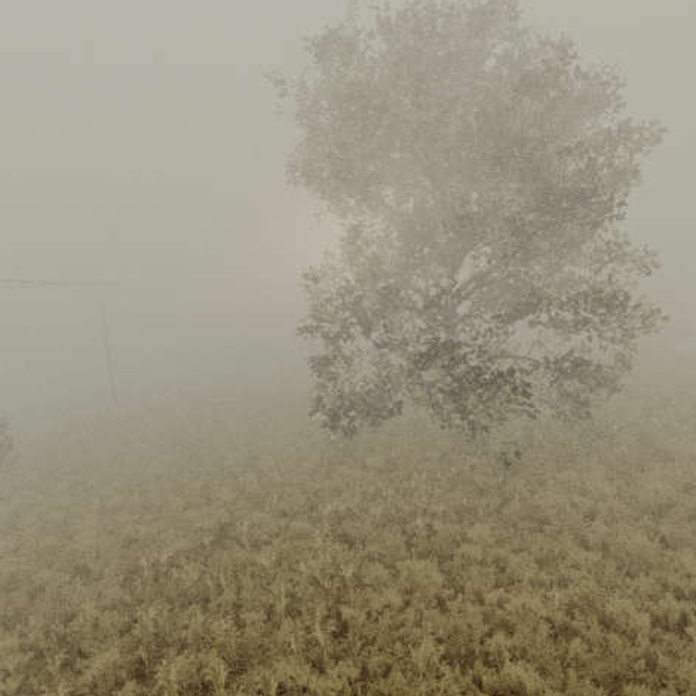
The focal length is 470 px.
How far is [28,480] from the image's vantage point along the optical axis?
1935 centimetres

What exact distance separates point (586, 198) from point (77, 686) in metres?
14.0

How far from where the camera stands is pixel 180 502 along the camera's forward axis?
559 inches

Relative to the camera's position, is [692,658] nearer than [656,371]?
Yes

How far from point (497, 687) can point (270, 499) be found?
8.07 metres

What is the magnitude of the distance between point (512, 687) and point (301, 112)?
18.2 m

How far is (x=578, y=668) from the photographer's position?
6.91 m

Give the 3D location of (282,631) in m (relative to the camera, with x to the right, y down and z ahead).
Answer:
(-1.07, 4.54, 7.52)

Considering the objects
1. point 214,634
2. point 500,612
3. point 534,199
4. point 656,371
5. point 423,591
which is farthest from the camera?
point 656,371

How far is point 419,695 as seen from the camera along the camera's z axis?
21.0 feet

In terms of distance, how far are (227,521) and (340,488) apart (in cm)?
343

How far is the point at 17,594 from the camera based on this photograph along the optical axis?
1014cm

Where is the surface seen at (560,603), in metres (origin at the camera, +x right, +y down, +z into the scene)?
(3.53, 4.31, 8.34)

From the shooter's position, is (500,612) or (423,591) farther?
(423,591)

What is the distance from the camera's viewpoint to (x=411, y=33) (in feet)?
48.9

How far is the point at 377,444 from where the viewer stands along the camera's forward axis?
18725 mm

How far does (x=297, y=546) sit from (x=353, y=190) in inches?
426

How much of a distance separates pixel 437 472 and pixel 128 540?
353 inches

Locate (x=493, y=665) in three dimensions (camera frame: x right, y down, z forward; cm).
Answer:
(213, 473, 727)

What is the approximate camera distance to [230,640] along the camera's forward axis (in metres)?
7.53

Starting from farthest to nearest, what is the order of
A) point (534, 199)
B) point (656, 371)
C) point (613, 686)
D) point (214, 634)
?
1. point (656, 371)
2. point (534, 199)
3. point (214, 634)
4. point (613, 686)

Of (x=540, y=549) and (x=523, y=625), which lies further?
(x=540, y=549)
